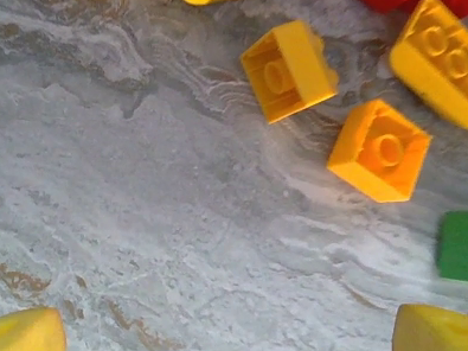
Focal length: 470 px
If this image were spun half a turn, would the gripper appear left of the small yellow block at column 440, row 59?
Answer: No.
If the screen darkens row by row starting at the bottom, which of the small yellow block at column 440, row 59 or the orange lego at column 382, row 148 goes dark first?
Answer: The orange lego.
If the gripper shifted slightly right, as seen from its camera, would its distance to the small yellow block at column 440, row 59 become smaller or larger?
Answer: Smaller.
